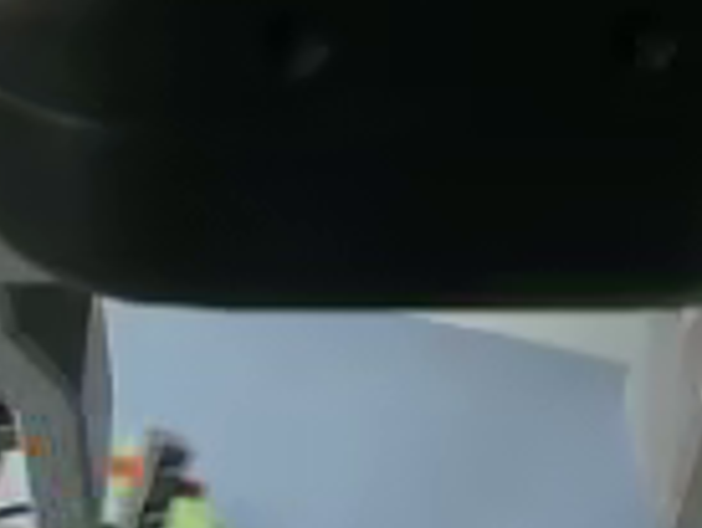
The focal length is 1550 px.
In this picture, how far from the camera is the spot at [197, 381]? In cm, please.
100.2

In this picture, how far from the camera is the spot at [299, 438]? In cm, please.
95.7

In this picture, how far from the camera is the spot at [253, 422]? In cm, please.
95.9

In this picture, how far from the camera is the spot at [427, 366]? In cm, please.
110.4

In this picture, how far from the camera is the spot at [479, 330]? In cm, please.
119.4

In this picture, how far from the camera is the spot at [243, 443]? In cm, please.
93.2

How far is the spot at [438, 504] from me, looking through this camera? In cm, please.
91.4

